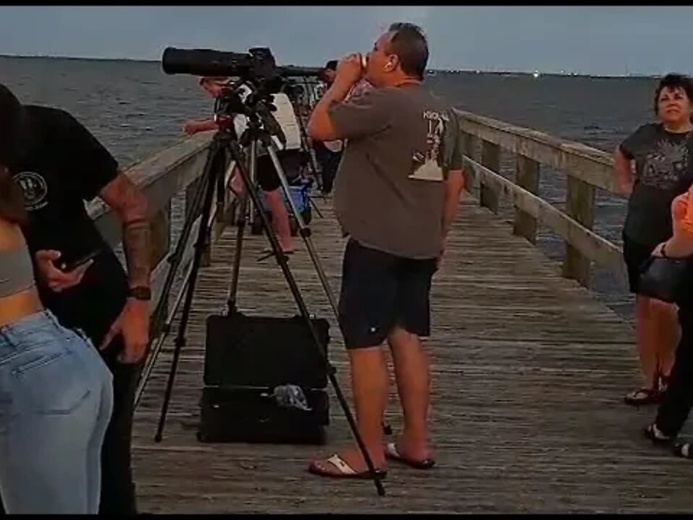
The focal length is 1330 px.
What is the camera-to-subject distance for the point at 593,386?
17.8 feet

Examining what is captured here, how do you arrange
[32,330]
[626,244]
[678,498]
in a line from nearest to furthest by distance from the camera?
[32,330] → [678,498] → [626,244]

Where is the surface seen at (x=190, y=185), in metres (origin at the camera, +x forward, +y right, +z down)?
(7.01, -0.82, -0.40)

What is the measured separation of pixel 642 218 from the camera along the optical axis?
5135mm

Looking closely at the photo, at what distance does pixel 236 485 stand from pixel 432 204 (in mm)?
1042

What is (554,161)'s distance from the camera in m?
8.02

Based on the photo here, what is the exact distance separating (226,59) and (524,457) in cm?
164

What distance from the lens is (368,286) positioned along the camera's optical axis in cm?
409

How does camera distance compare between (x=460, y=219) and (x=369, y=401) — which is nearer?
(x=369, y=401)

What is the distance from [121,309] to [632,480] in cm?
188

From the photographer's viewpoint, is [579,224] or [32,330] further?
[579,224]

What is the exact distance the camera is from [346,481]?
406cm

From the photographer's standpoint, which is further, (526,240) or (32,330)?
(526,240)

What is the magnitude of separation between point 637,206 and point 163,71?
2.14 m

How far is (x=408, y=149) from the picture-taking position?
3.98 metres

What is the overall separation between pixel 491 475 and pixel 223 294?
3228 mm

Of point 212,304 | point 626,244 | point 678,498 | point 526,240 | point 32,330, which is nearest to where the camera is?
point 32,330

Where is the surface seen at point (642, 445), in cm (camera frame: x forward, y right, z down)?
(460, 102, 64)

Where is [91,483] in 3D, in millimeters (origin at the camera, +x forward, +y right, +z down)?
(2646, -510, 447)

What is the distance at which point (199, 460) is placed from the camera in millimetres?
4227

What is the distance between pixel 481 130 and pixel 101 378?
8.96 meters

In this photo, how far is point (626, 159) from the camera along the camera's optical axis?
5.27 metres

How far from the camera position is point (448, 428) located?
15.7 feet
